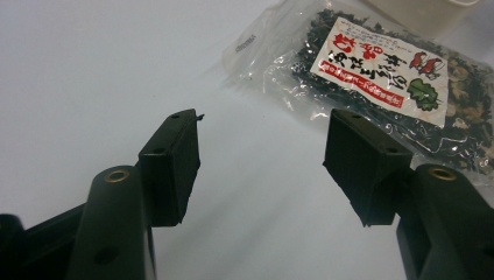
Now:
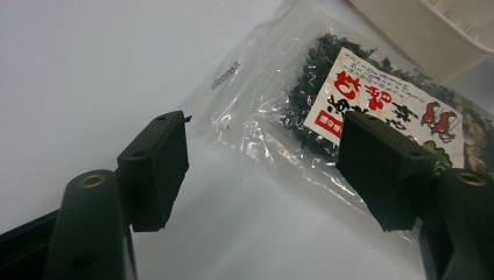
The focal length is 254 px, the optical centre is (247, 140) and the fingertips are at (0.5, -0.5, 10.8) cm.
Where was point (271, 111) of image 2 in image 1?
[284, 62]
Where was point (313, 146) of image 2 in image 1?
[319, 86]
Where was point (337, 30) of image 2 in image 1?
[334, 6]
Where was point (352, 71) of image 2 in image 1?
[348, 33]
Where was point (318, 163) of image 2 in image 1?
[325, 99]
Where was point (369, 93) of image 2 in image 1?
[363, 48]
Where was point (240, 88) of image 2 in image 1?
[257, 51]
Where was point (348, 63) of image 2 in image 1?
[344, 28]
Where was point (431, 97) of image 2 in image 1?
[419, 48]
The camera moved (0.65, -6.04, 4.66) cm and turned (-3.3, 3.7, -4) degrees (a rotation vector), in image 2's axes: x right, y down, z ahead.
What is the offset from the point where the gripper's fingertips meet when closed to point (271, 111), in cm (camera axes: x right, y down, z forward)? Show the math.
In image 1: (284, 62)
Lens distortion: small
Without the rotation = (284, 62) rotated by (3.3, -3.7, 4) degrees = (274, 49)
Parallax in y = 49 - 111 = -62 px
Pixels from centre = 49 - 140 = -91 px
Depth = (focal length × move down - pixels from centre × move ahead) / parallax = (254 × (-6.04) - (-91) × 4.66) / (-62) = (-1534.16 - (-424.06)) / (-62) = -1110.1 / (-62) = 17.9 cm
Right of the camera = (x - centre x) × depth / focal length = (271 - 247) × 17.9 / 254 = 1.7 cm
Down from the camera = (y - centre y) × depth / focal length = (111 - 140) × 17.9 / 254 = -2.0 cm
From the fingertips = (right, down, depth) - fingertips = (1.7, -2.0, 17.9) - (0.5, -0.5, 10.8) = (1.2, -1.5, 7.1) cm
Between the fingers? no
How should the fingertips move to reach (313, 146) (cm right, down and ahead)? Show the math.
In image 1: (319, 86)
Lens distortion: small
Without the rotation = (319, 86) rotated by (3.3, -3.7, 4) degrees = (306, 76)
Parallax in y = 76 - 146 = -70 px
Pixels from centre = 76 - 140 = -64 px
Depth = (focal length × move down - pixels from centre × move ahead) / parallax = (254 × (-6.04) - (-64) × 4.66) / (-70) = (-1534.16 - (-298.24)) / (-70) = -1235.92 / (-70) = 17.7 cm
Right of the camera = (x - centre x) × depth / focal length = (313 - 247) × 17.7 / 254 = 4.6 cm
Down from the camera = (y - centre y) × depth / focal length = (146 - 140) × 17.7 / 254 = 0.4 cm
From the fingertips = (right, down, depth) - fingertips = (4.6, 0.4, 17.7) - (0.5, -0.5, 10.8) = (4.1, 0.9, 6.9) cm
Between the fingers? no
